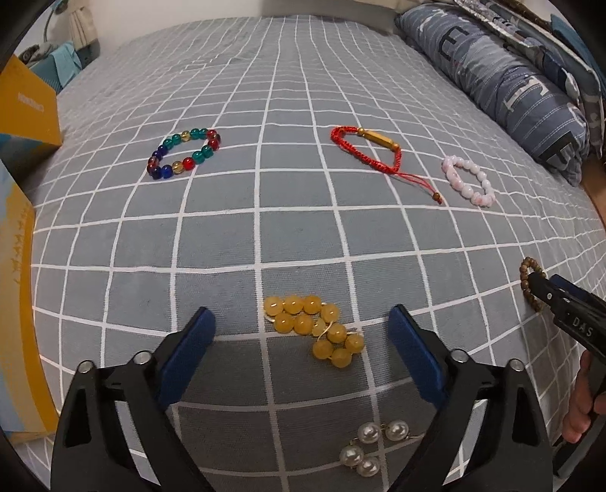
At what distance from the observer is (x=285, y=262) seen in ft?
0.42

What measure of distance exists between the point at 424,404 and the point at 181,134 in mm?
276

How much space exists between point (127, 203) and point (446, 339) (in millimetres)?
236

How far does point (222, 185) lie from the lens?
0.15 meters

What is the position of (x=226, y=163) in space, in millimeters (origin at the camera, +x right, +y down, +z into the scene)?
(-57, -65, 163)

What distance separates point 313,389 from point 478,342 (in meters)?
0.11

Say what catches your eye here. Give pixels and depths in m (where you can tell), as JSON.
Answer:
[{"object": "grey checked bedsheet", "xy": [288, 235], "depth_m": 0.135}, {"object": "pink bead bracelet", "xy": [468, 182]}, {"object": "folded quilt", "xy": [511, 87]}, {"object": "red cord bracelet", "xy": [366, 146]}, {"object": "bunched yellow bead bracelet", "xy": [314, 329]}, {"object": "multicoloured bead bracelet", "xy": [185, 153]}]

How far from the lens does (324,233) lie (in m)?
0.14

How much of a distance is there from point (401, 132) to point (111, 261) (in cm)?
29.5

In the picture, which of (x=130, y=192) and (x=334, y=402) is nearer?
(x=334, y=402)

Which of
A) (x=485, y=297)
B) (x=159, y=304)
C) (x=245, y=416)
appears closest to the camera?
(x=245, y=416)

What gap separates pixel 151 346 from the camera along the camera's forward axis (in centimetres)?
9.6

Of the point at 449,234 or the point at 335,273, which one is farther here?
the point at 449,234

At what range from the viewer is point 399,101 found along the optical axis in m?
0.29

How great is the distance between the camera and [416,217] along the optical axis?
0.15 m

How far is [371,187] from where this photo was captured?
16.2cm

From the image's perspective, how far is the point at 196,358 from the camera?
0.08m

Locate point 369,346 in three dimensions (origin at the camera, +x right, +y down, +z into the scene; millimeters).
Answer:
(35, 50, 110)
